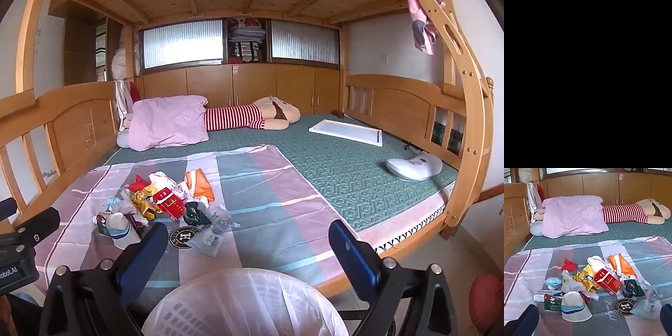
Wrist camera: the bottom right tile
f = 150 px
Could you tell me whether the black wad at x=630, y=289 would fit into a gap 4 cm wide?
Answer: No
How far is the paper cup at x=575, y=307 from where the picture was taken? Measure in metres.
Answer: 0.392 m
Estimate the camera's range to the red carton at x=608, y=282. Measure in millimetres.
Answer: 514 mm
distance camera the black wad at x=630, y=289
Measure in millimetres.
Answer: 476 mm
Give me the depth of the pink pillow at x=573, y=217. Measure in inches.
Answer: 42.4 in
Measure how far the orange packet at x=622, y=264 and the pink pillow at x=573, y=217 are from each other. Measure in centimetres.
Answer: 64.8 cm
